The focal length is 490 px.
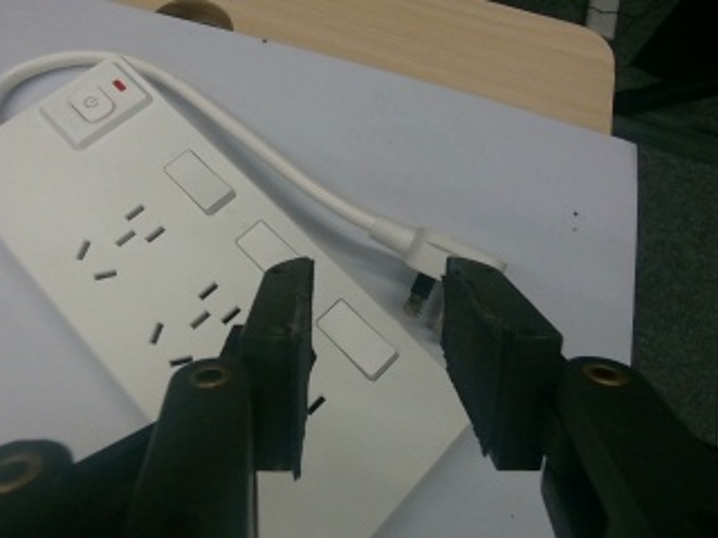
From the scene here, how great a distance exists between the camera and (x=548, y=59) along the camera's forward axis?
295mm

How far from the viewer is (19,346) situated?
0.185 meters

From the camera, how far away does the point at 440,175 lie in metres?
0.233

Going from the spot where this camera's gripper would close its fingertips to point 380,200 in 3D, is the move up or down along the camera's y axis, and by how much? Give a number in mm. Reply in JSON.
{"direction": "up", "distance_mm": 38}

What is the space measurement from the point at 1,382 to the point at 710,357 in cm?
104.1

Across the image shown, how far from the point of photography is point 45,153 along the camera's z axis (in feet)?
0.619

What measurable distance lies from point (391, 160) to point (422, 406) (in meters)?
0.118

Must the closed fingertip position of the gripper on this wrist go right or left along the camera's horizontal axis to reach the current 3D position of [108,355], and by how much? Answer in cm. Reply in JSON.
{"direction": "left", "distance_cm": 9.1}

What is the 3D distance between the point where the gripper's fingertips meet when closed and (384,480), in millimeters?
80

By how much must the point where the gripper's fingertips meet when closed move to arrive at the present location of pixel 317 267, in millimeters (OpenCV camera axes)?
(-19, -7, 71)

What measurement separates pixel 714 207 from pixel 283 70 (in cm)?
105.5

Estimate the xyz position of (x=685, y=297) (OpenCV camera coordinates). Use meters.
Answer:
(0.600, 0.052, 0.922)

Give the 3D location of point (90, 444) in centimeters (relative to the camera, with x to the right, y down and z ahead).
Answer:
(-10.0, 6.6, 17.6)

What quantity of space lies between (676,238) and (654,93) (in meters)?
0.282

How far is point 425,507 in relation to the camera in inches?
7.17

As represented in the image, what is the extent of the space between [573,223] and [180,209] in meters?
0.175

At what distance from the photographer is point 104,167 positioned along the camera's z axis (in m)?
0.189

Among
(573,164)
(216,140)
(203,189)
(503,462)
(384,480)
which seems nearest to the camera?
(503,462)

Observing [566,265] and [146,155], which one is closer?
[146,155]

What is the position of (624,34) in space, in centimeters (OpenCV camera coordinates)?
(59.0, -52.2, 110.5)

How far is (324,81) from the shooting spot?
243 millimetres

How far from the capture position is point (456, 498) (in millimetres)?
185

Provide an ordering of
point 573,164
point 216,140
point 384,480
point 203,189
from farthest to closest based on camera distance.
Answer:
point 573,164, point 216,140, point 203,189, point 384,480

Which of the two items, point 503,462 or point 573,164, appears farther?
point 573,164

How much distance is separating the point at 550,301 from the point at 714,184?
103.3 cm

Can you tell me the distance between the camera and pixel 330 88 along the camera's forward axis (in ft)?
0.796

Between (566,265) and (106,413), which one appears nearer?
(106,413)
